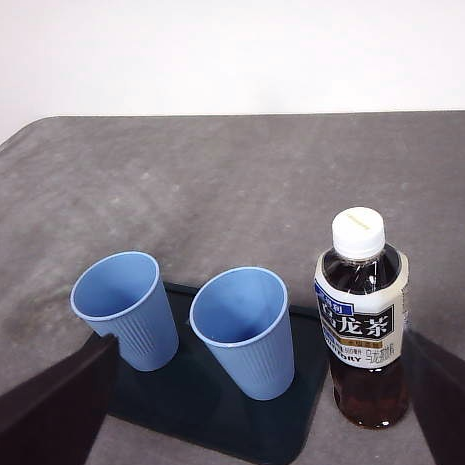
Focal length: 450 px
Quick check: fingertips to the bottle near (362, 272), along the approach axis, how far?
A. 14.2 centimeters
B. 29.9 centimeters
C. 63.3 centimeters
D. 6.7 centimeters
=> A.
Work out how far left or right the bottle near (362, 272) is from the claw.
A. right: 6.1 centimeters
B. left: 6.1 centimeters
=> A.
What forward advance puts the fingertips level with the dark tray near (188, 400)?
A. 24.0 centimeters
B. 16.6 centimeters
=> A.
If you want to line up with the dark tray, is it a left or a right move?
A. right
B. left
=> B.
wrist cam: the dark tray above or below the jaws' center line, how far
A. down: 22.7 centimeters
B. up: 22.7 centimeters
=> A.
